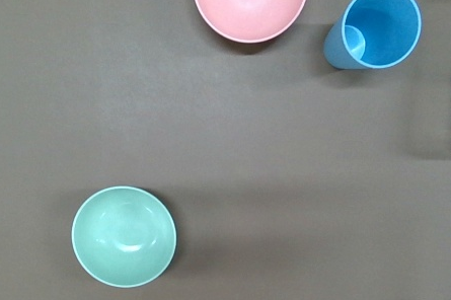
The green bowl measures 13.5 centimetres across.
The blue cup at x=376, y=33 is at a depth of 47.8 centimetres.
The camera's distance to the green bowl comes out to 55.2 centimetres.
